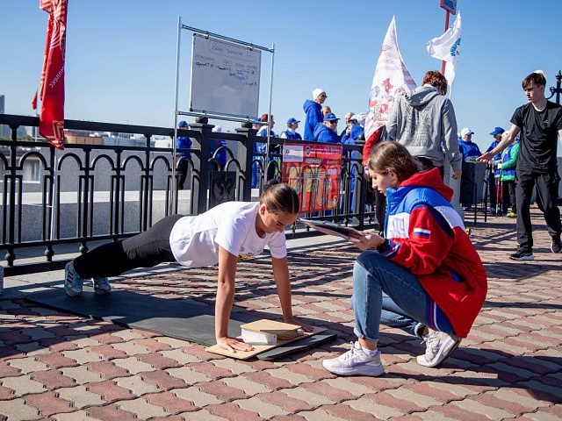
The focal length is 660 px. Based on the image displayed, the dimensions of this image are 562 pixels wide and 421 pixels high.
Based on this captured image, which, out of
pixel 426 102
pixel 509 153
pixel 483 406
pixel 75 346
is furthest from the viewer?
pixel 509 153

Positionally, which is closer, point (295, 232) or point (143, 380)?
point (143, 380)

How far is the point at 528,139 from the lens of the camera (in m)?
8.45

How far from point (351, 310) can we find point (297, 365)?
1.53 m

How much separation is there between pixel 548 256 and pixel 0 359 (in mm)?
7402

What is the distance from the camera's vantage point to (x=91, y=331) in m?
4.34

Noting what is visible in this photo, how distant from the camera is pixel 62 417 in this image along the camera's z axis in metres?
2.93

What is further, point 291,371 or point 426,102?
point 426,102

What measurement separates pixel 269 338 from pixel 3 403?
1.58 meters

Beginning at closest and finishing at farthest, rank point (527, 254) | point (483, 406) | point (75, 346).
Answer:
point (483, 406) → point (75, 346) → point (527, 254)

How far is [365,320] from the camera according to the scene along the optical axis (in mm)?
3629

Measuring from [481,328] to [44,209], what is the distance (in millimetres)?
3912

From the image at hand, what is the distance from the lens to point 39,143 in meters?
5.64

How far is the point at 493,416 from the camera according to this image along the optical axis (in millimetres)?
3229

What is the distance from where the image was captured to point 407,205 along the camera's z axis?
3521 millimetres

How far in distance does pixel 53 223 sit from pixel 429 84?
13.8 feet

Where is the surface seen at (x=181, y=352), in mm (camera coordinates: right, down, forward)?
(-605, 861, 4000)

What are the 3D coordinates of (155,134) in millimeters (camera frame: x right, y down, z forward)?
(-1298, -788, 6836)

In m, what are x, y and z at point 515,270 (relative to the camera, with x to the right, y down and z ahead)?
(2.74, 0.70, 7.69)

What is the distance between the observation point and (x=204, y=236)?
4238 mm

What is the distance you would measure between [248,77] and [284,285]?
3.90 metres

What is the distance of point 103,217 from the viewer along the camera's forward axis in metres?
8.80

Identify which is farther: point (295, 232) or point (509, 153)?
point (509, 153)
